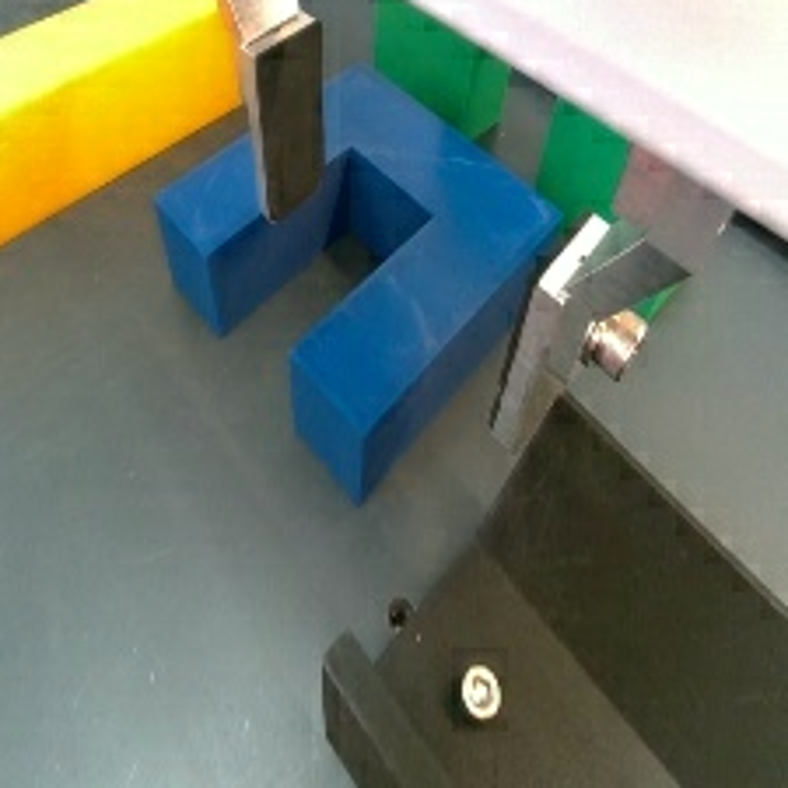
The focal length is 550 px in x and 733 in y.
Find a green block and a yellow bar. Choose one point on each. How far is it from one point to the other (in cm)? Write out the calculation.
Green block: pixel (464, 82), depth ≈ 23.2 cm
Yellow bar: pixel (19, 127), depth ≈ 19.7 cm
Offset in the image plane ≈ 17.0 cm
Depth offset = 23.2 - 19.7 = 3.5 cm
Straight-line distance = √(offset in the image plane² + depth offset²) = √(17.0² + 3.5²) = 17.4 cm
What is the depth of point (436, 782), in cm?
9.2
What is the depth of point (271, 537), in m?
0.163
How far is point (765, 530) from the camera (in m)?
0.170
